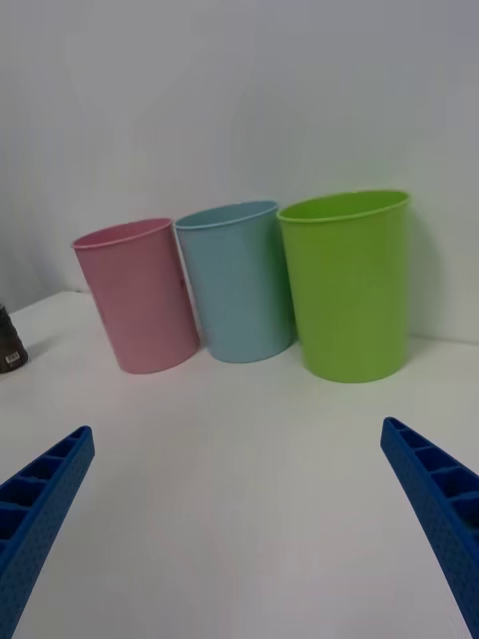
- Point to the green bin, then give the depth in cm.
- [349, 285], 44.3 cm
- Work out how far the surface at [382, 235] is from the surface at [117, 128].
- Somewhere around 55.1 cm.
- How far do you reckon the surface at [337, 508] is from the surface at [180, 45]?
- I get 63.2 cm.
- how far away is the blue bin from the camera in this shot
- Roughly 54.0 cm.
